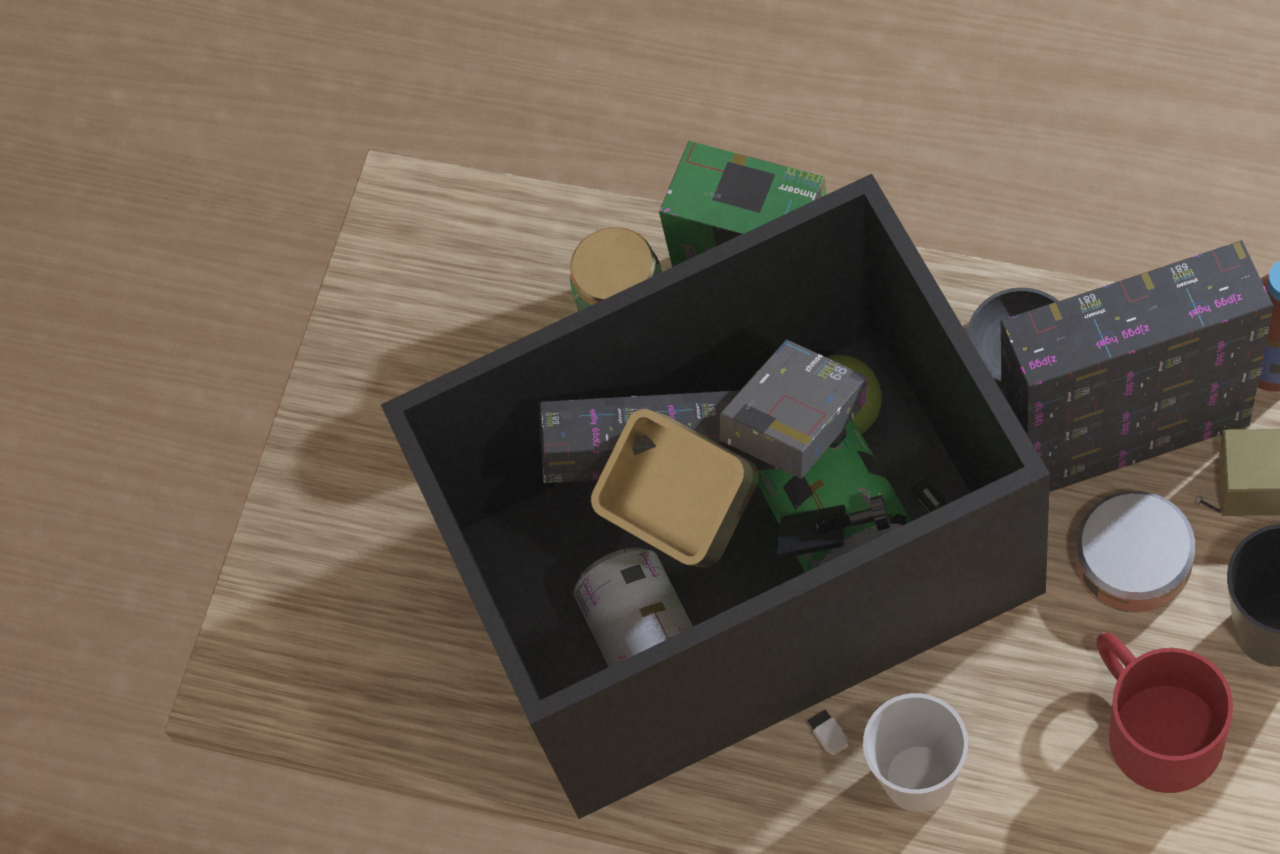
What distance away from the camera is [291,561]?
6.746ft

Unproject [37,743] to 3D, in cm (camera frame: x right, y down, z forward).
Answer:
(-63.1, 33.1, 280.7)

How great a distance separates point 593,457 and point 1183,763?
0.46 meters

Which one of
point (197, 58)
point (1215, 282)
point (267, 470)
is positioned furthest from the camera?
point (197, 58)

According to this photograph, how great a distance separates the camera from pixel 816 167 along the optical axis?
2.98 metres

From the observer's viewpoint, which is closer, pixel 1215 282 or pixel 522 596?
pixel 1215 282

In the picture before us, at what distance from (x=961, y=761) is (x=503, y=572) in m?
0.39

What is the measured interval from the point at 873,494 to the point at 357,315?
479mm

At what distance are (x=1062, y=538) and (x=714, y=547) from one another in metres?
0.31

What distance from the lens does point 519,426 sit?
6.382 ft

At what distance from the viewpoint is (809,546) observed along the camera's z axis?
185.3 cm

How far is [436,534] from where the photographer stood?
2.05 metres

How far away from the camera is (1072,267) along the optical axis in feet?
9.47

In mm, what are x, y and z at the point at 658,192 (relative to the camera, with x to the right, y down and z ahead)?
(21, -261, 2989)

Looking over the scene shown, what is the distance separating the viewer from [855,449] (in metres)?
1.92

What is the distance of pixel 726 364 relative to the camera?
2.01 meters

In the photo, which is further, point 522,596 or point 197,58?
point 197,58
